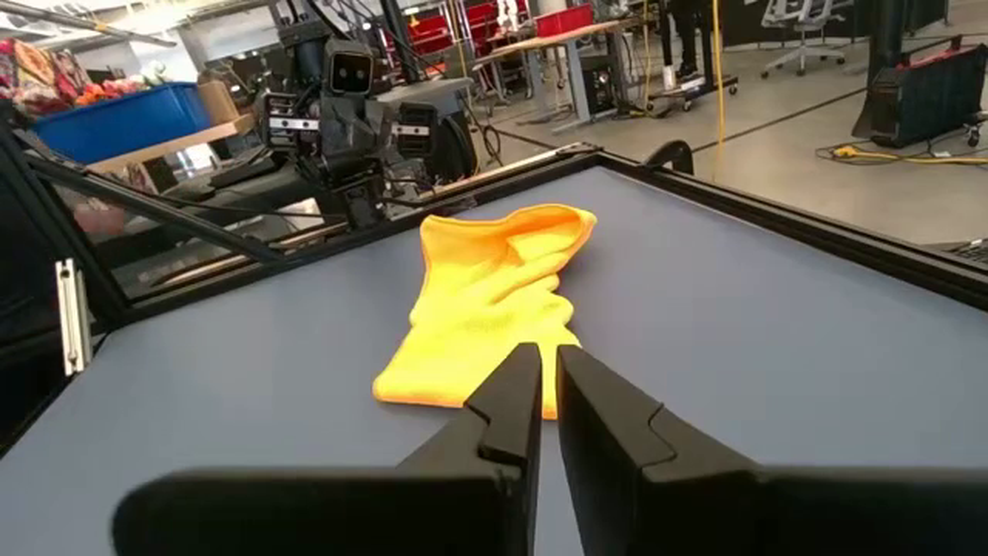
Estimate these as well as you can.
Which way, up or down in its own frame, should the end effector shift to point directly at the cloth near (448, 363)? down
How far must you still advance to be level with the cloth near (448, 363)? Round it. 25 centimetres
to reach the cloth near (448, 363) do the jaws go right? no
